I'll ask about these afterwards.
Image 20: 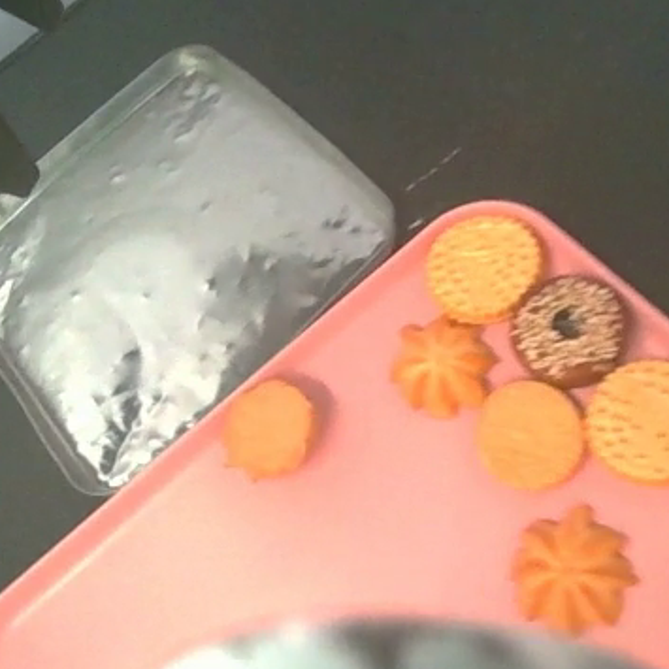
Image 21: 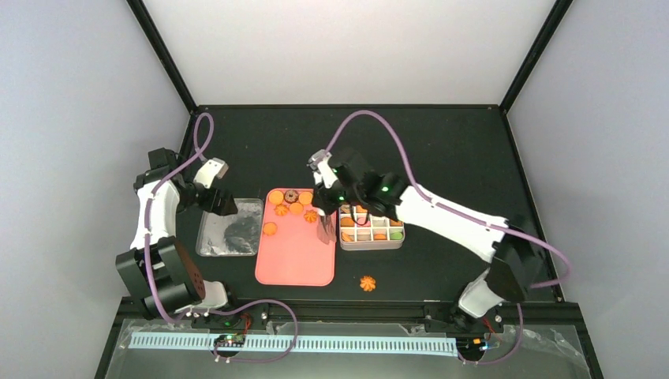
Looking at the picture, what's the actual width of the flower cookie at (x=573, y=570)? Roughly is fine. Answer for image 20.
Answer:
Around 4 centimeters.
